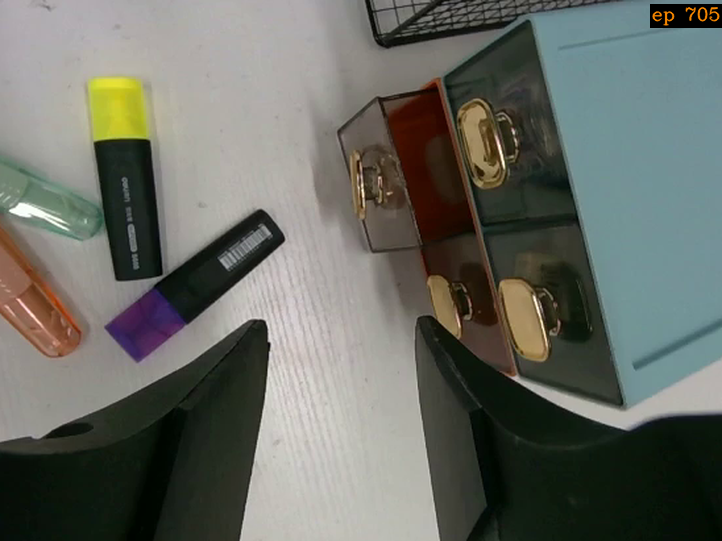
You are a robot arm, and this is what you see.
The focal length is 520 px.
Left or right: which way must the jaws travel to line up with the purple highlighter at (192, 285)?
left
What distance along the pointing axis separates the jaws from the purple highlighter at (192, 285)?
8.8 cm
